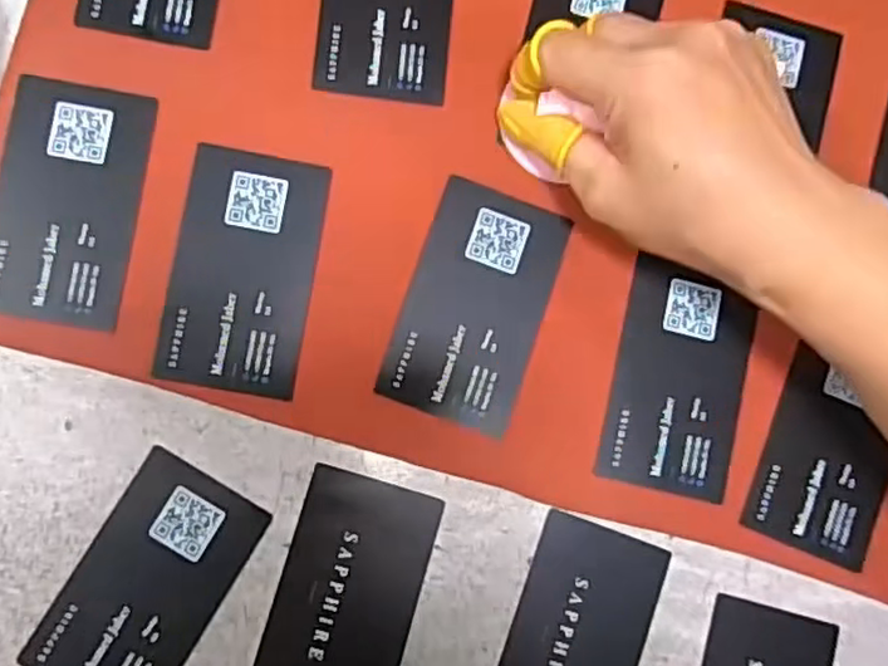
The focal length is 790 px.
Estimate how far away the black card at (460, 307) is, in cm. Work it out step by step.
Edges: (514, 200), (437, 417)
True span ≈ 8.5 cm
Apparent span = sqrt((514 - 437)^2 + (417 - 200)^2) = 230 px
Depth = focal length * true span / apparent span = 790 * 8.5 / 230 = 29.2 cm
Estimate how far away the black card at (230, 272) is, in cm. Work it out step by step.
Edges: (262, 155), (218, 390)
True span ≈ 8.6 cm
Apparent span = sqrt((262 - 218)^2 + (390 - 155)^2) = 239 px
Depth = focal length * true span / apparent span = 790 * 8.6 / 239 = 28.4 cm
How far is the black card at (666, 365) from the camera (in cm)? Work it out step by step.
Edges: (700, 278), (657, 491)
True span ≈ 8.1 cm
Apparent span = sqrt((700 - 657)^2 + (491 - 278)^2) = 217 px
Depth = focal length * true span / apparent span = 790 * 8.1 / 217 = 29.5 cm
